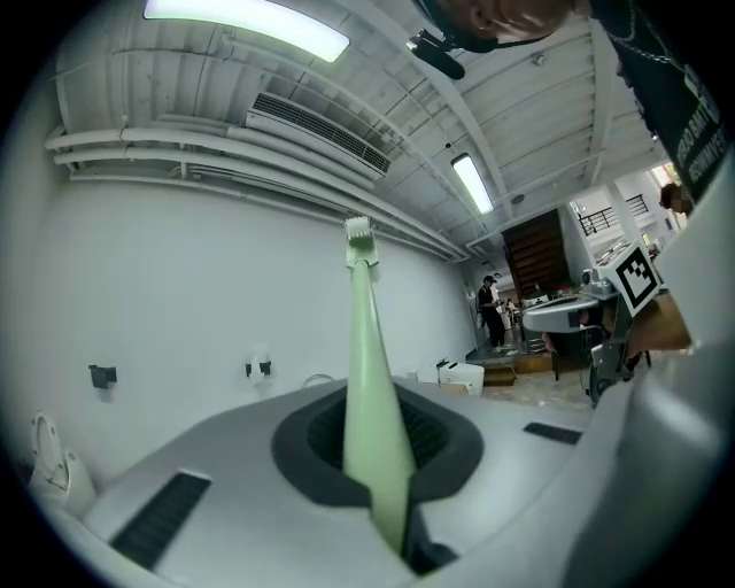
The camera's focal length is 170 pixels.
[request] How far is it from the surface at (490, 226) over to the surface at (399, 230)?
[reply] 2.04 m
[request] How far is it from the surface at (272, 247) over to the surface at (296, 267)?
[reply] 0.27 m
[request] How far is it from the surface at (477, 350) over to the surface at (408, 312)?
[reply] 2.67 m
